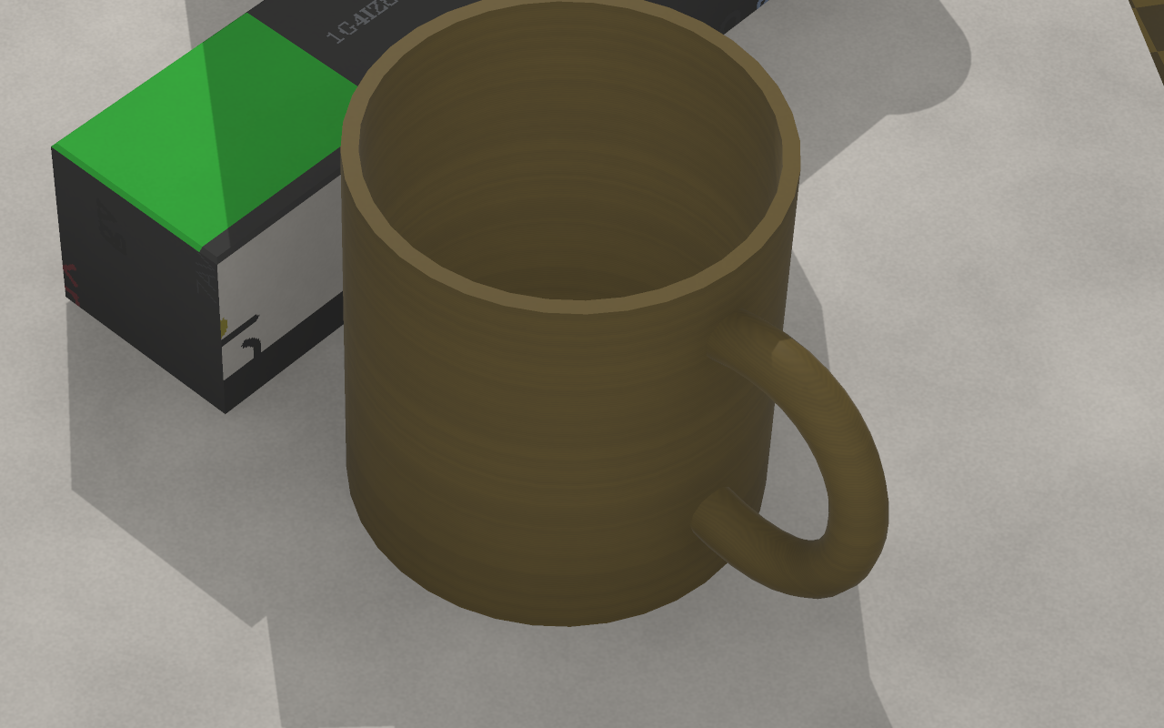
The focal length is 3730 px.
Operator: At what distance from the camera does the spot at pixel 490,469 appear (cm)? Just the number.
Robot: 62.5
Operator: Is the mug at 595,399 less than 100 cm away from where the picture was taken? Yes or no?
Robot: yes
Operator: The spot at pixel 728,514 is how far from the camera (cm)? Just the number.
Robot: 64.1
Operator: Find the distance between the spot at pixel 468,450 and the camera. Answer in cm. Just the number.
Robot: 62.4
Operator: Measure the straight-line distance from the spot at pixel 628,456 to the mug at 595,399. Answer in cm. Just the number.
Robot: 1.7
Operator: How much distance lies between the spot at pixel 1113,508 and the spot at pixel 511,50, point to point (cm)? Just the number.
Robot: 13.8
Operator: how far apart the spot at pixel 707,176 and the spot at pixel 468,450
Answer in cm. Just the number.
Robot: 7.3
